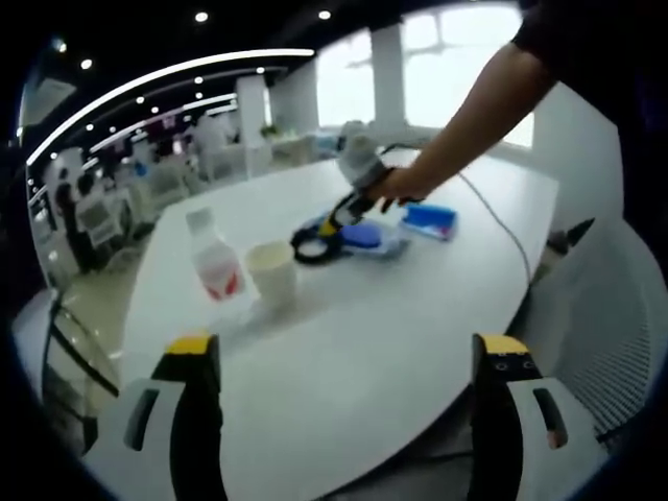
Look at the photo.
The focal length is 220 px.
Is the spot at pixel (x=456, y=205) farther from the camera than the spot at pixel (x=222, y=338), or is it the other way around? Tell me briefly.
The spot at pixel (x=456, y=205), I'd say.
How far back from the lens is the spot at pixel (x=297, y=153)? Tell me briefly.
3.308 metres or so.
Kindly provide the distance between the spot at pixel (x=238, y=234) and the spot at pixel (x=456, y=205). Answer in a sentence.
That's roughly 0.632 metres.
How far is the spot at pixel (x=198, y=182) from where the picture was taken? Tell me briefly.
1.963 metres, roughly.
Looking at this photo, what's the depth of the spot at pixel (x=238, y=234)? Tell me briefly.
Somewhere near 0.526 metres.
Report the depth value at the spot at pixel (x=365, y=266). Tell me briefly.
0.393 metres from the camera.
